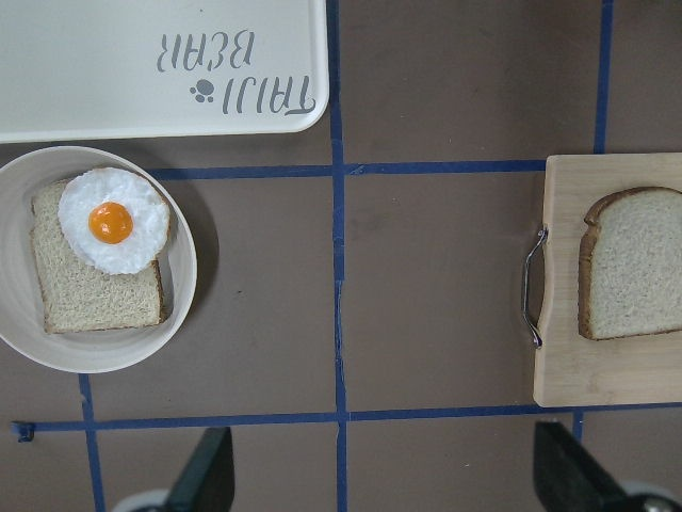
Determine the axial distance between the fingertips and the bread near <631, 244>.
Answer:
~11.3 inches
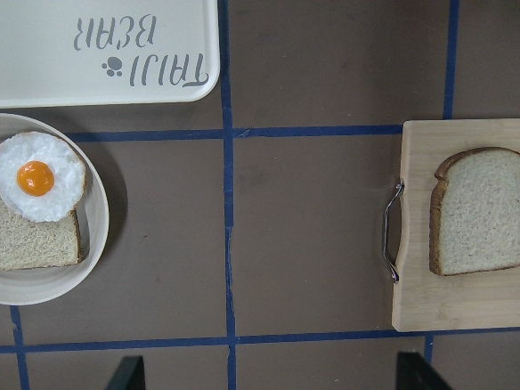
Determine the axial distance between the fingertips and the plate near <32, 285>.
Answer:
~11.5 inches
